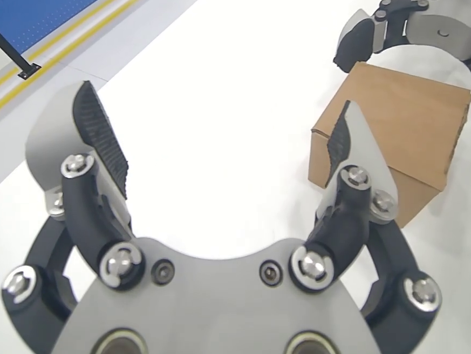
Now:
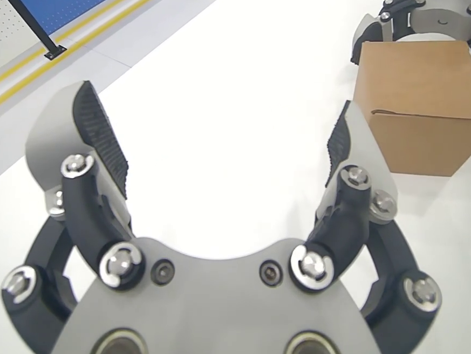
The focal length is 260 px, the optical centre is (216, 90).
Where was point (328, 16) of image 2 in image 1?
[292, 29]
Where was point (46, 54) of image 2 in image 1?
[20, 73]
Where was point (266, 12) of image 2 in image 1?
[232, 27]
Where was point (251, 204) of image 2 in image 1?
[221, 236]
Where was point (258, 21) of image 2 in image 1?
[225, 37]
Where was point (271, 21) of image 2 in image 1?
[238, 37]
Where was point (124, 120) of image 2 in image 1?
hidden
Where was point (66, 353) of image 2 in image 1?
on the gripper
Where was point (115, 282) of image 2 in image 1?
on the gripper
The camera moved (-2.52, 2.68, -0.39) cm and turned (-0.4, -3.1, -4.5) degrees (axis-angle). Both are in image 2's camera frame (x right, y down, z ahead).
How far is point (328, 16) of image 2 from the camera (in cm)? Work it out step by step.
In image 1: (292, 29)
Lens distortion: small
Corrected for the turn = (292, 29) rotated by (0.4, 3.1, 4.5) degrees = (312, 33)
Parallax in y = 33 − 16 = 17 px
Pixels from centre = 33 − 90 = -57 px
Depth = (focal length × move down − pixels from centre × move ahead) ÷ parallax = (260 × 2.68 − (-57) × (-0.39)) ÷ 17 = (696.8 − 22.23) ÷ 17 = 674.57 ÷ 17 = 39.7 cm
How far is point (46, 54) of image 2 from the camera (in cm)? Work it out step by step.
In image 1: (20, 73)
Lens distortion: too large to triangulate
Depth by eye ≈ 180.0 cm
